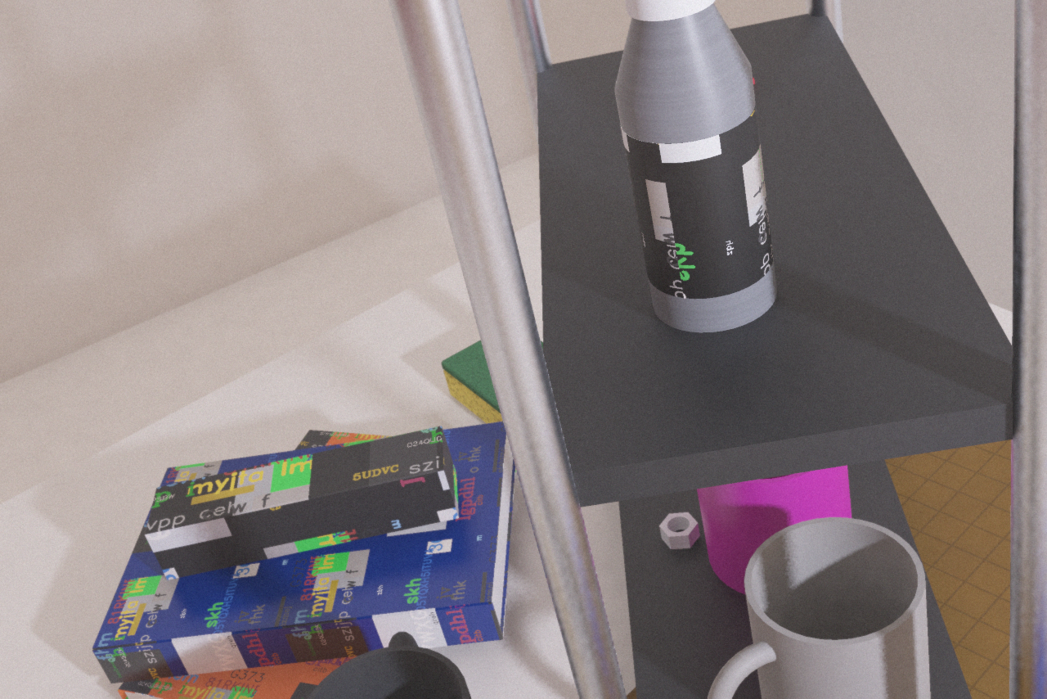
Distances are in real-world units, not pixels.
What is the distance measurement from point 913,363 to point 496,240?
0.524 feet

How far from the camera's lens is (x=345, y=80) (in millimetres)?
2867

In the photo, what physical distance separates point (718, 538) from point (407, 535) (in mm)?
183

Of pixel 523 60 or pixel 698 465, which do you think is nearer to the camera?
pixel 698 465

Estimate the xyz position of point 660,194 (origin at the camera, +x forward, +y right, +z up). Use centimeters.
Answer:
(44.6, 4.8, 5.4)

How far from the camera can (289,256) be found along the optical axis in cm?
298.6

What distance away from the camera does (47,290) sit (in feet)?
9.04

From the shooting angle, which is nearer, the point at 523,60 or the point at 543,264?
the point at 543,264

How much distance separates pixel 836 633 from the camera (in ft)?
2.09

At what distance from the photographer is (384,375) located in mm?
975

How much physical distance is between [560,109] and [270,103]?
88.89 inches

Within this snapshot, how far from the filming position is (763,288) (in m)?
0.47

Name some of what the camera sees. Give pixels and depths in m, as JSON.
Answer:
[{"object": "nut", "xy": [677, 525], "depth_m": 0.746}]

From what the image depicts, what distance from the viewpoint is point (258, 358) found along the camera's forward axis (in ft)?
8.71

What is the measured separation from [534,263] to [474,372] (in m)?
0.19

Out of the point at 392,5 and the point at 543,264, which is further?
the point at 543,264

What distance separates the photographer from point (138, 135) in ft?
8.87

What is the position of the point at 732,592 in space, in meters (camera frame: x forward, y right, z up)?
(0.700, 0.114, -0.132)
